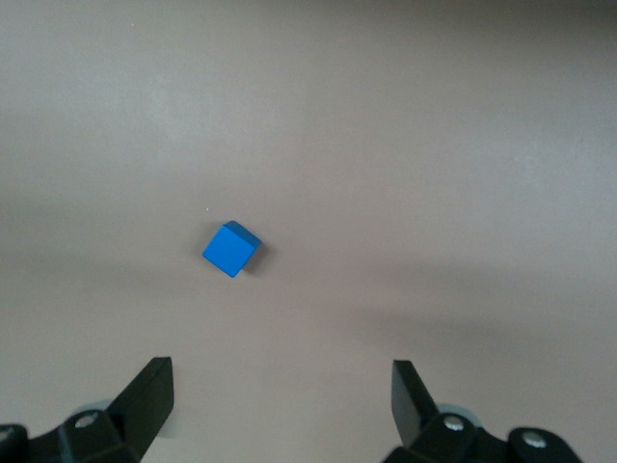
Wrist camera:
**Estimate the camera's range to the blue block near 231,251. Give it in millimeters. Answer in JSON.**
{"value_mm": 459}

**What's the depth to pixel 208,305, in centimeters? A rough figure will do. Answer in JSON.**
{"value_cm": 52}

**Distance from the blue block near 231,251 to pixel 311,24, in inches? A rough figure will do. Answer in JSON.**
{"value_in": 12}

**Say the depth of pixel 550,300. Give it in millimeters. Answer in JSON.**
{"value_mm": 510}

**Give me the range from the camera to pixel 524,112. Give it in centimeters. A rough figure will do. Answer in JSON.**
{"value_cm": 47}

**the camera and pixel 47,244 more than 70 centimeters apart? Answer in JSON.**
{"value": false}

